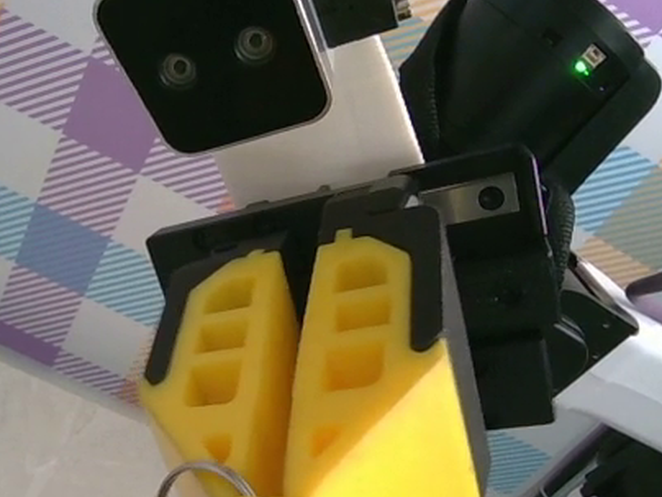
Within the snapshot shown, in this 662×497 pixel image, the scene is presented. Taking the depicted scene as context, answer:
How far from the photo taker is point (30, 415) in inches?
25.35

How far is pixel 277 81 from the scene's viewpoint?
0.142 metres

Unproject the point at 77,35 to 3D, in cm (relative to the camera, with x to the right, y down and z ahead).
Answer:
(-23.9, -20.1, 59.6)

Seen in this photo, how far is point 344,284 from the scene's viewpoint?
129mm

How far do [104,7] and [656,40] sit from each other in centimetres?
59.6

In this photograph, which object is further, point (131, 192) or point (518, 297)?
point (131, 192)

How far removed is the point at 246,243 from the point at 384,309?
48mm

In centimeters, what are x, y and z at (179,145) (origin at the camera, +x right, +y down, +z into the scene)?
(-3.6, -2.4, 15.1)

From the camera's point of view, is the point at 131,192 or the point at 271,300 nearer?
the point at 271,300

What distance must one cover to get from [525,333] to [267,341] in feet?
0.242

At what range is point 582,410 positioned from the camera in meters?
0.311

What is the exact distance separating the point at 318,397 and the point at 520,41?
14.9 centimetres

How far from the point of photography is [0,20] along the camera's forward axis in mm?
587

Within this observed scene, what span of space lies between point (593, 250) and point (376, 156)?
1.967ft

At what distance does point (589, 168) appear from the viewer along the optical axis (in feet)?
0.784

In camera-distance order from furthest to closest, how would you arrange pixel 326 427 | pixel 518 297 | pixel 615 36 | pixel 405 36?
pixel 405 36 → pixel 615 36 → pixel 518 297 → pixel 326 427

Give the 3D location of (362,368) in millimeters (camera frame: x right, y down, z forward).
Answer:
(5, 21, 111)

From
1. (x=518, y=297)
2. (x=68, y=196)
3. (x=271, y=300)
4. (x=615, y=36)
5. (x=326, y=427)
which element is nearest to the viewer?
(x=326, y=427)

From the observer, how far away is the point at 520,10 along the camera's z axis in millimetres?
209

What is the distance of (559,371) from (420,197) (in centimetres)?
13.5

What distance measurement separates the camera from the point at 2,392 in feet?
2.125

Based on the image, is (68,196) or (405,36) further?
(68,196)

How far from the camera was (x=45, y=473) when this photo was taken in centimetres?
60.1
